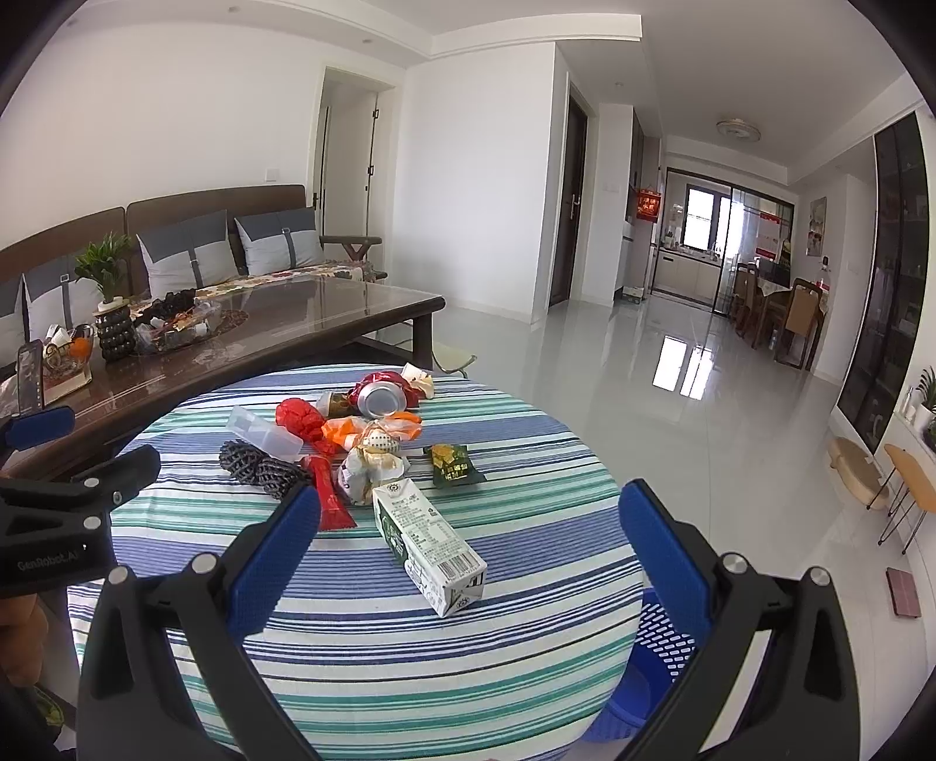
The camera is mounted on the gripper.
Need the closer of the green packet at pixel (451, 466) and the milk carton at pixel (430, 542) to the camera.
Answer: Between the milk carton at pixel (430, 542) and the green packet at pixel (451, 466), the nearer to the camera turns out to be the milk carton.
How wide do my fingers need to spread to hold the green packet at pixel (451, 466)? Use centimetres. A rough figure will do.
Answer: The span of the green packet at pixel (451, 466) from edge to edge is 5 cm.
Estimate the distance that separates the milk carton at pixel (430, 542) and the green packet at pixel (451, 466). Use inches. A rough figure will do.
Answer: Between the milk carton at pixel (430, 542) and the green packet at pixel (451, 466), the distance is 6 in.
